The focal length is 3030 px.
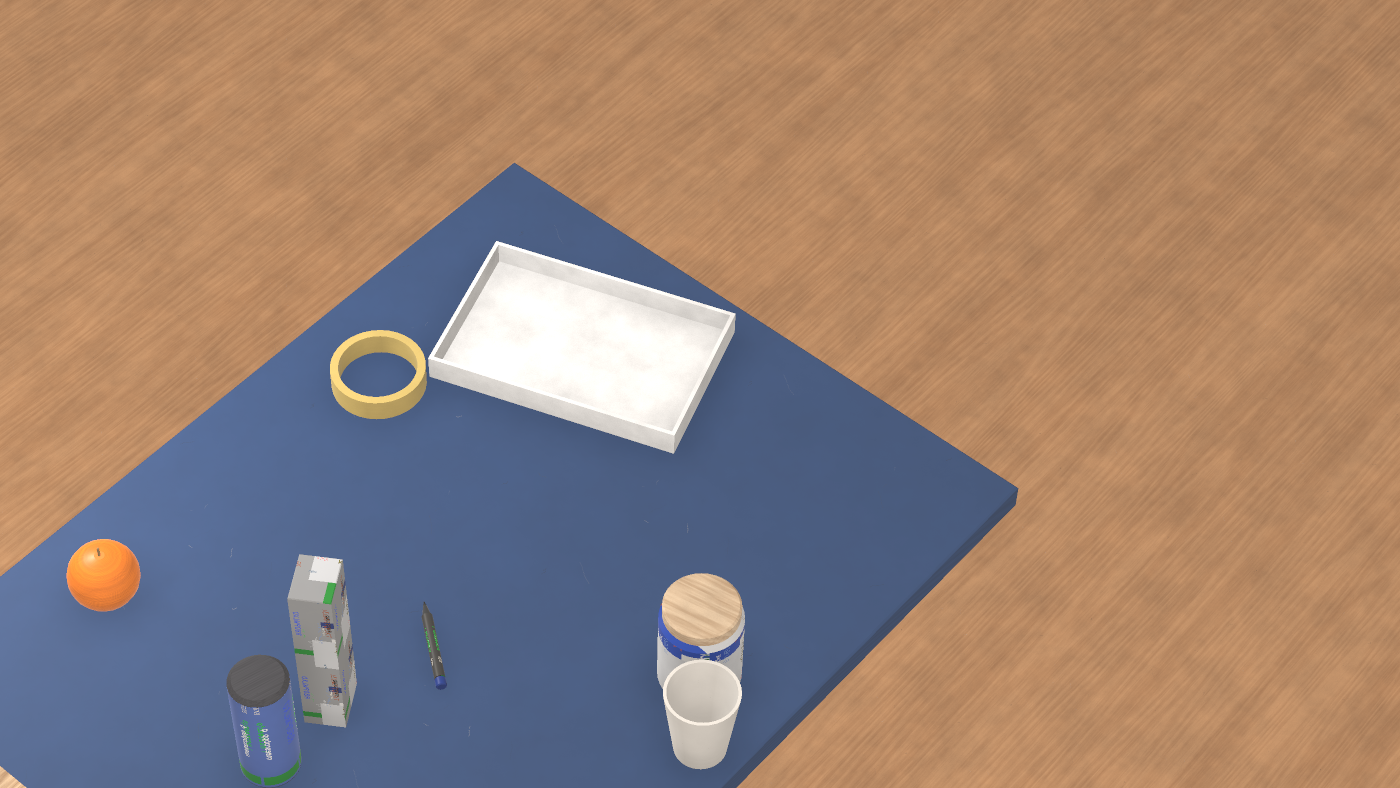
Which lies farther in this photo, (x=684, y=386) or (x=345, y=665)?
(x=684, y=386)

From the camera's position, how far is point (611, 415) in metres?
2.870

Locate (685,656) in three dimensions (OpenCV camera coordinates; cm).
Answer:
(-1.3, 22.8, 263.2)

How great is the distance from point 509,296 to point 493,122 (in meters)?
1.222

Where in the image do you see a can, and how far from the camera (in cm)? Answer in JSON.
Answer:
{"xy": [264, 720], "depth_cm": 254.7}

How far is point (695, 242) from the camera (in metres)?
4.047

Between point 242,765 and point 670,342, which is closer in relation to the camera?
point 242,765

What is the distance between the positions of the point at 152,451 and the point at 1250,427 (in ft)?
4.561

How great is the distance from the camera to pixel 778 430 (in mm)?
2899

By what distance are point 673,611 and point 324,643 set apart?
0.989 ft

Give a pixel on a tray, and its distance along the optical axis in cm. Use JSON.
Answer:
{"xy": [583, 346], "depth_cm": 295.6}

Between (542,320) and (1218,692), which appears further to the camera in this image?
(1218,692)

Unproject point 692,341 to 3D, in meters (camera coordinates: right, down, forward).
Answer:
(-0.007, -0.051, 2.963)

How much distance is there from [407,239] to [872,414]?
4.181ft

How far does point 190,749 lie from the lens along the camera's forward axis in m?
2.655

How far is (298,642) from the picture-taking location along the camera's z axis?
2579 mm

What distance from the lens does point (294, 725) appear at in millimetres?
2591

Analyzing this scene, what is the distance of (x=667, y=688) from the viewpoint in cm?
261.0

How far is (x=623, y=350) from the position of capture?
9.690 ft
